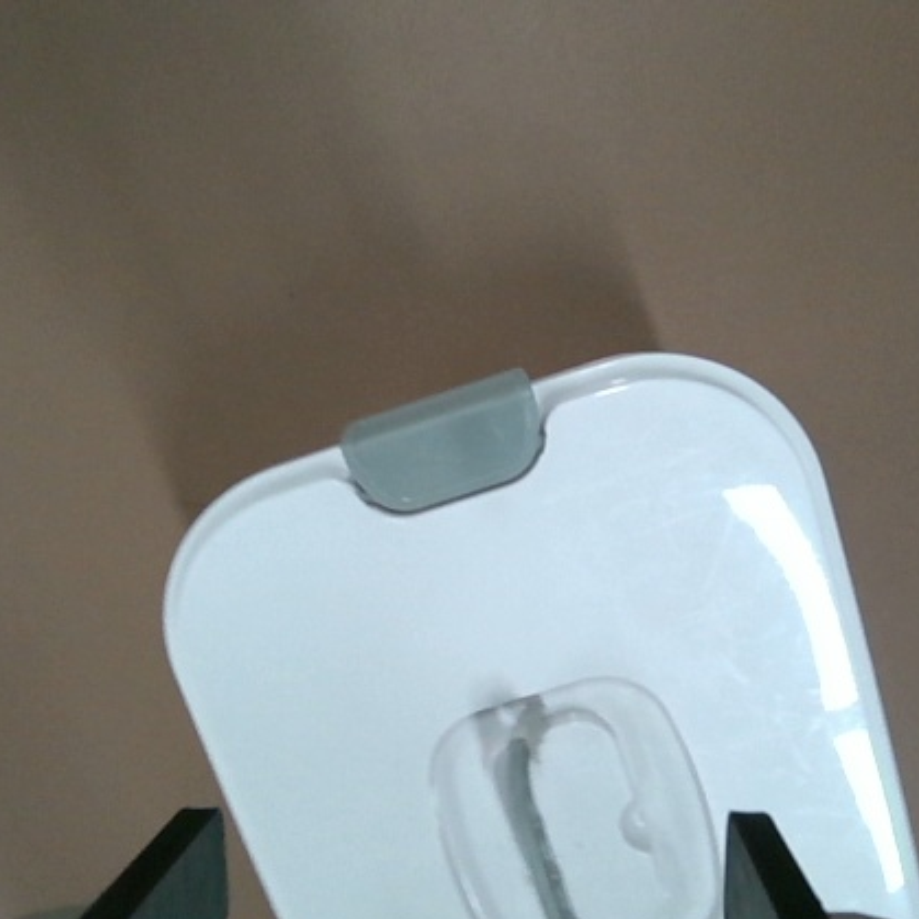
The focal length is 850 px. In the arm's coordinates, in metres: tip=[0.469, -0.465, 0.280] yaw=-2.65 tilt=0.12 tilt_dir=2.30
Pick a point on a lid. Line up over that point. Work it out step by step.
Lid: pixel (509, 637)
Spot straight below the gripper: (487, 637)
Offset right in the image ≈ 0.008 m
Offset up in the image ≈ 0.000 m
Image right, in the arm's axes = (cos(yaw), sin(yaw)) = (cos(-2.65), sin(-2.65)) = (-0.882, -0.472)
Image up, in the arm's axes = (-sin(yaw), cos(yaw)) = (0.472, -0.882)
Move = offset right × image right + offset up × image up = 0.008 × (-0.882, -0.472) + 0.000 × (0.472, -0.882) = (-0.007, -0.004) m
Goal = tip + move = (0.469, -0.465) + (-0.007, -0.004) = (0.462, -0.469) m
Length of the move = √((-0.007)² + (-0.004)²) = 0.008 m
Lined up before the move (within 0.02 m)? 0.008 < 0.02, so yes
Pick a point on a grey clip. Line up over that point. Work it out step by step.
Grey clip: pixel (457, 444)
Spot straight below the gripper: (487, 637)
Offset right in the image ≈ -0.008 m
Offset up in the image ≈ 0.068 m
Image right, in the arm's axes = (cos(yaw), sin(yaw)) = (cos(-2.65), sin(-2.65)) = (-0.882, -0.472)
Image up, in the arm's axes = (-sin(yaw), cos(yaw)) = (0.472, -0.882)
Move = offset right × image right + offset up × image up = -0.008 × (-0.882, -0.472) + 0.068 × (0.472, -0.882) = (0.039, -0.056) m
Goal = tip + move = (0.469, -0.465) + (0.039, -0.056) = (0.508, -0.521) m
Length of the move = √(0.039² + (-0.056)²) = 0.068 m
Lined up before the move (within 0.02 m)? 0.068 ≥ 0.02, so no
